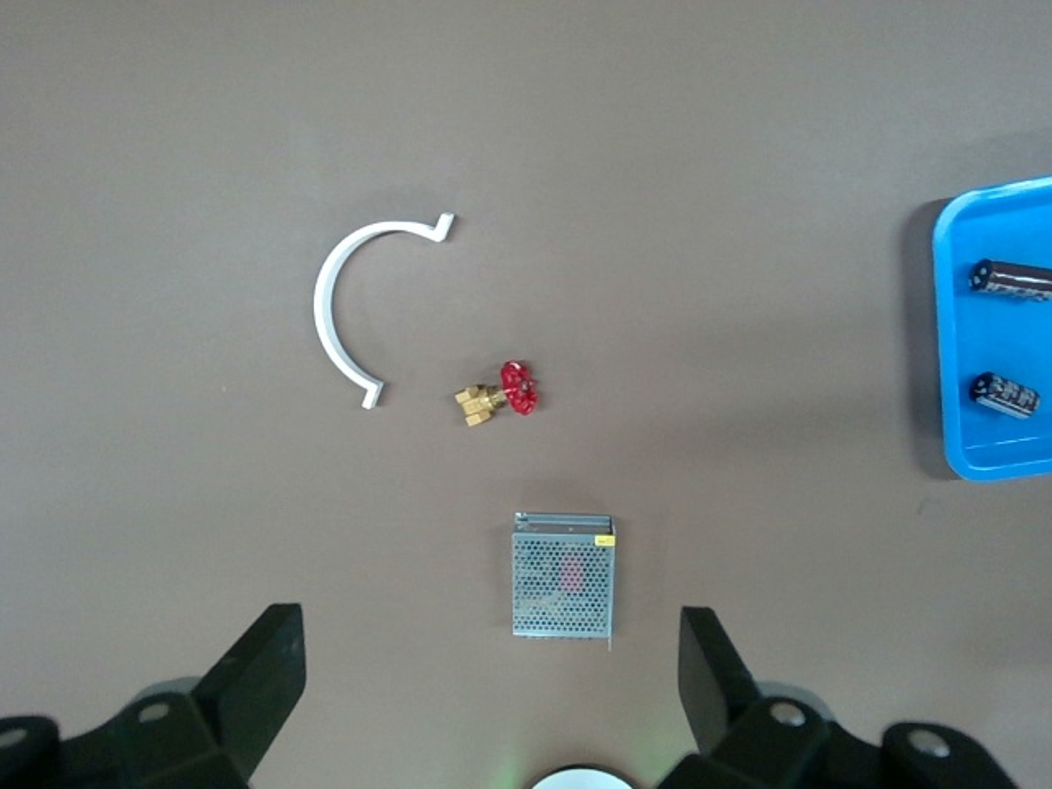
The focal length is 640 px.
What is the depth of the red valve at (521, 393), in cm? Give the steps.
Real size ≈ 4.8 cm
Edges: (511, 362), (527, 412)
Apparent size = √((527 - 511)² + (412 - 362)²) = 52 px
Distance from the camera = focal length · real size / apparent size = 640 · 4.8 / 52 = 59.1 cm
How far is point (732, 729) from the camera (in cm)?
10.7
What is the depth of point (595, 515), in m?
0.646
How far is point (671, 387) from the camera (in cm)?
61.6
